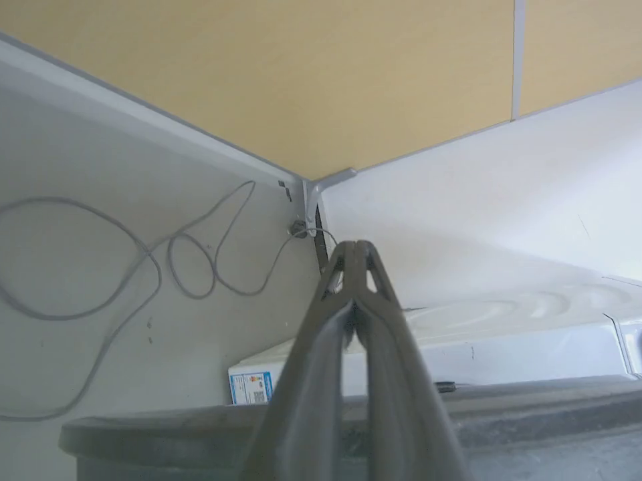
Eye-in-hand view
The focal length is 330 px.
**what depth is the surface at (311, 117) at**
About 73.7 cm.

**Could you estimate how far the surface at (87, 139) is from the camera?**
About 65.0 cm.

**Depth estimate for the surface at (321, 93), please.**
About 66.6 cm.

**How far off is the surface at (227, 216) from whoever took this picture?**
About 90.6 cm.

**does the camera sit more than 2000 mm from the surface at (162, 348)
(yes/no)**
No.

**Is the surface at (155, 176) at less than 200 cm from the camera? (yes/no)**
Yes.

